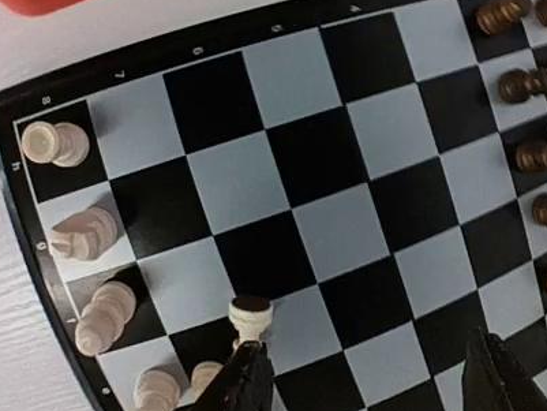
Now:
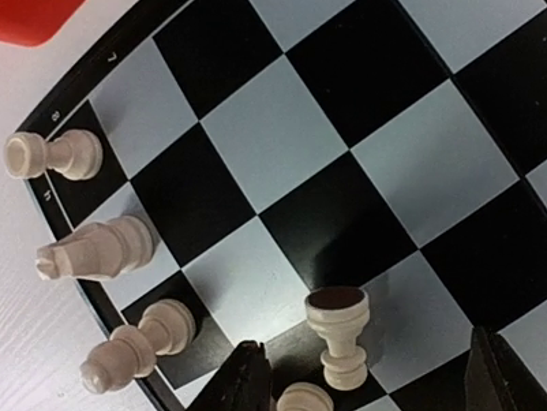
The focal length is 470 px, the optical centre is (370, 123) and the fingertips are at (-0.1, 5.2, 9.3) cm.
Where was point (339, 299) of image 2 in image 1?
[254, 305]
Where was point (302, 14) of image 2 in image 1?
[285, 106]
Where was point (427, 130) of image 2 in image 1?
[343, 210]
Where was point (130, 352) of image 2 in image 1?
[111, 324]
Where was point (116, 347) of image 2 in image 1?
[102, 318]
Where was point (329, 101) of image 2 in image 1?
[286, 173]
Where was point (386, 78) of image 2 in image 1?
[328, 170]
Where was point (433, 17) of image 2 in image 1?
[369, 140]
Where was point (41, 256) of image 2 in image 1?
[62, 237]
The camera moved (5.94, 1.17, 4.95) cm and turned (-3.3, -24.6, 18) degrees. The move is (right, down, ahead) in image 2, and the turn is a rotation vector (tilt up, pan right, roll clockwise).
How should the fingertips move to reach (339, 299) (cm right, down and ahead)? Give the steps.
In image 1: (254, 305)
Lens distortion: large, but it has little effect on this depth
Without the rotation = (254, 305) rotated by (3.3, 24.6, -18) degrees = (514, 271)
Parallax in x = 514 - 339 = 175 px
Pixels from centre = 514 - 370 = 144 px
Depth = (focal length × move right - pixels from centre × move ahead) / parallax = (470 × 5.94 - 144 × 4.95) / 175 = (2791.8 - 712.8) / 175 = 2079 / 175 = 11.9 cm
Right of the camera ≈ -0.8 cm
Down from the camera ≈ 4.7 cm
Offset = (right, down, depth) - fingertips = (-0.8, 4.7, 11.9) - (-0.1, 5.2, 9.3) = (-0.7, -0.5, 2.6) cm
Between the fingers? no
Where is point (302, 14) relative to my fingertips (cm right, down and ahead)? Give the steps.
In image 1: (285, 106)
Lens distortion: small
Without the rotation = (285, 106) rotated by (3.3, 24.6, -18) degrees = (481, 74)
Parallax in x = 481 - 302 = 179 px
Pixels from centre = 481 - 370 = 111 px
Depth = (focal length × move right - pixels from centre × move ahead) / parallax = (470 × 5.94 - 111 × 4.95) / 179 = (2791.8 - 549.45) / 179 = 2242.35 / 179 = 12.5 cm
Right of the camera = (x - centre x) × depth / focal length = (302 - 370) × 12.5 / 470 = -1.8 cm
Down from the camera = (y - centre y) × depth / focal length = (14 - 123) × 12.5 / 470 = -2.9 cm
Offset = (right, down, depth) - fingertips = (-1.8, -2.9, 12.5) - (-0.1, 5.2, 9.3) = (-1.7, -8.1, 3.2) cm
Between the fingers? no
